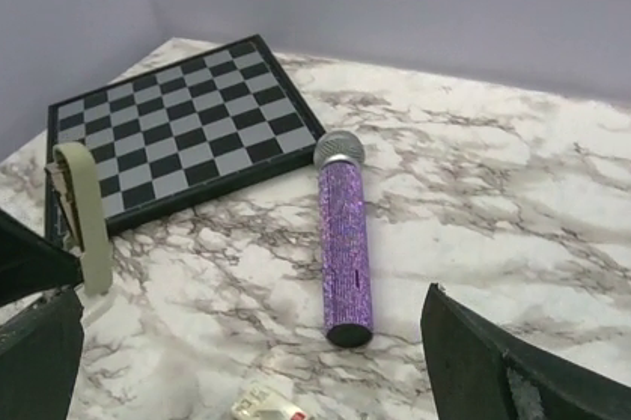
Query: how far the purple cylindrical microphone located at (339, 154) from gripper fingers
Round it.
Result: About 43 centimetres.
